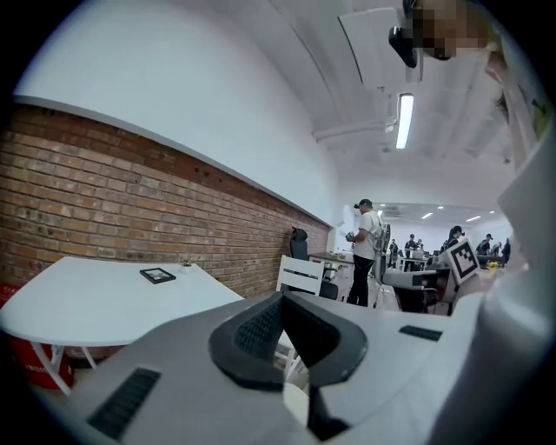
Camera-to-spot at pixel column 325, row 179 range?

8.0 ft

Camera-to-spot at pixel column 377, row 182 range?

9.0 ft

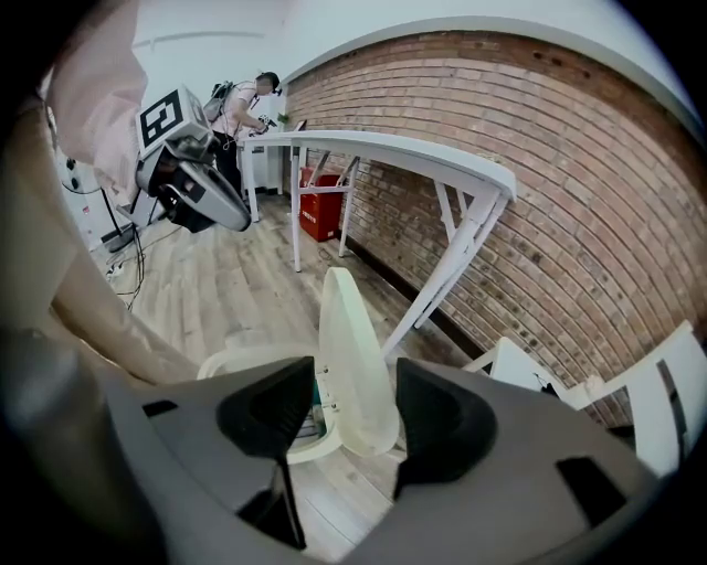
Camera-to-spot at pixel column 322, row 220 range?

4.0 ft

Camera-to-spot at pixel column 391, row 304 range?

3.2 ft

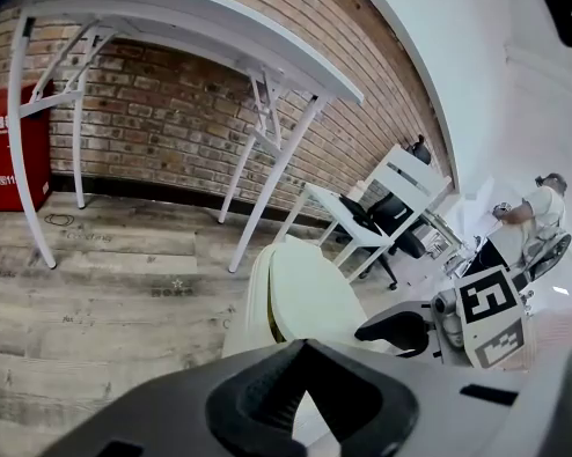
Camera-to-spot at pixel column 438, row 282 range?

7.9 ft

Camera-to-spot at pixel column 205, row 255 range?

2.4 ft

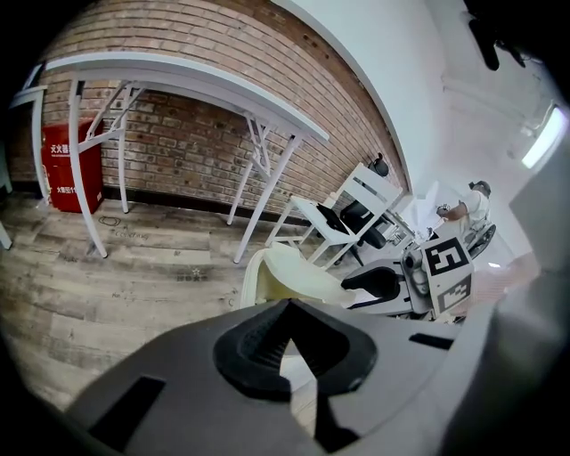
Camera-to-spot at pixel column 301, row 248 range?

3.9 ft

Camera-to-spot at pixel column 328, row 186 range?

4.3 ft

